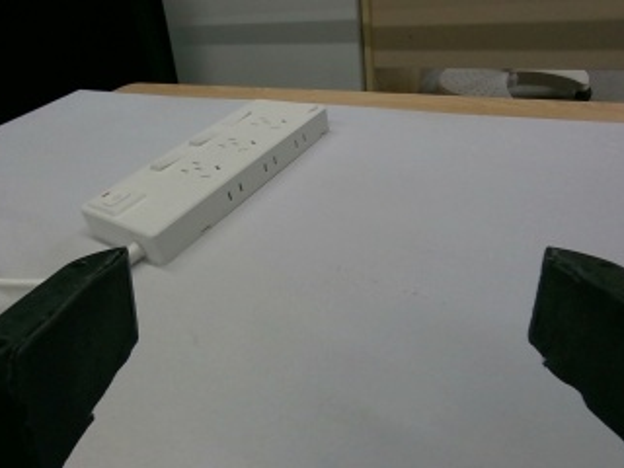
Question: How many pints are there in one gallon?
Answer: Eight pints.

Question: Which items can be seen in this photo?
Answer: A white power strip with its cord, a white-topped table with a wooden edge, and two dark gripper fingers are visible.

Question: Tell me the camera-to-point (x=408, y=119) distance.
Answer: It's about 40.5cm away.

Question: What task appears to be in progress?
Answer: The gripper appears to be positioned with its fingers open near a power strip, possibly to handle it, although no contact has yet been made.

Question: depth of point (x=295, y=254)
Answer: That's 26.5cm.

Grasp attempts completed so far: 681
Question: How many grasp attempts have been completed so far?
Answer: A total of 681 grasp attempts have been completed so far.

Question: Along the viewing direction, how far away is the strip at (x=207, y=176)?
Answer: About 31.2cm.

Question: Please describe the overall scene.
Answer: A white power strip with several outlets and switches lies on a table with a white surface, and its cord runs off toward the left. Two dark gripper fingers extend into view from the left and right sides. Pale panels and a dark area are visible in the background.

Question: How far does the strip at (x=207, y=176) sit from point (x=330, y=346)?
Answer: That's roughly 16.7cm.

